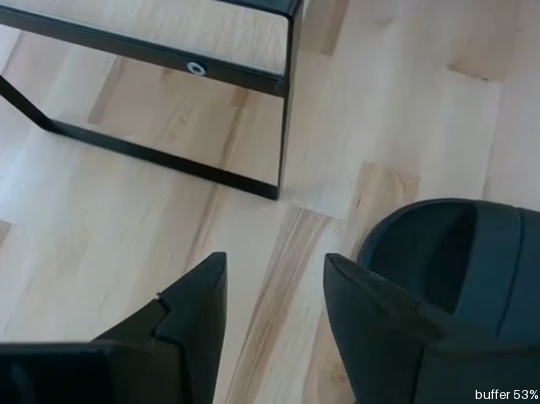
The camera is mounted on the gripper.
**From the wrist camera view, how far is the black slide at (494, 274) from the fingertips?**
roughly 15.8 centimetres

